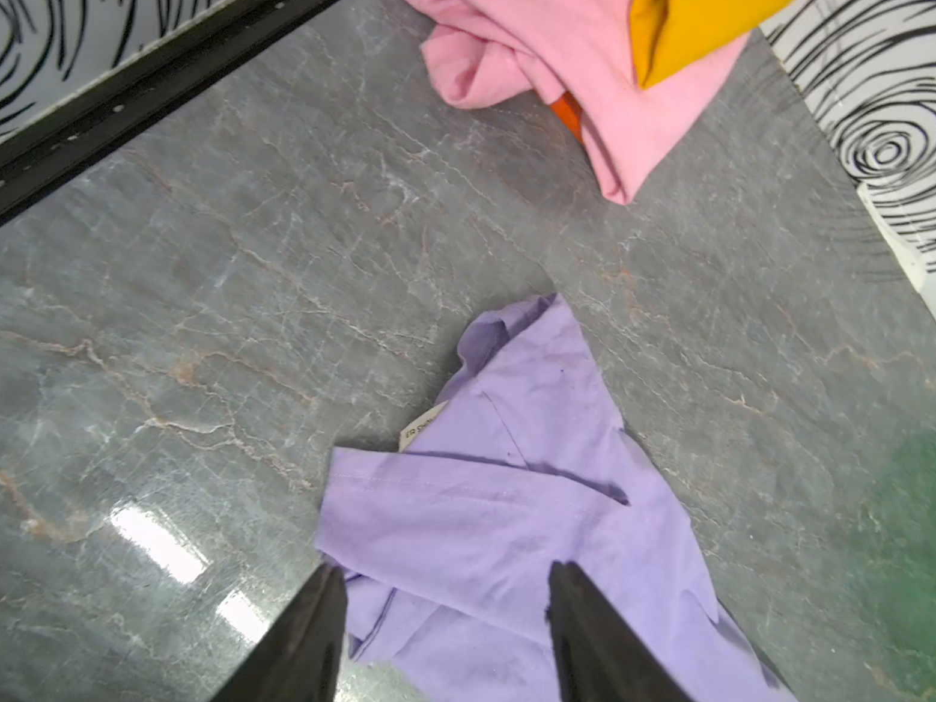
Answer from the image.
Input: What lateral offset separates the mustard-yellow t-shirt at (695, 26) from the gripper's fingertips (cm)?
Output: right: 14.3
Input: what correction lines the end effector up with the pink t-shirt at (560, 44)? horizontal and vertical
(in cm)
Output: right: 6.7 / up: 13.2
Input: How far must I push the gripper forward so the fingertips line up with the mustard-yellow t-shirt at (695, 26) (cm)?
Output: 22.3
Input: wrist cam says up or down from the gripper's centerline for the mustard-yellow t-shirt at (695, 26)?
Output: up
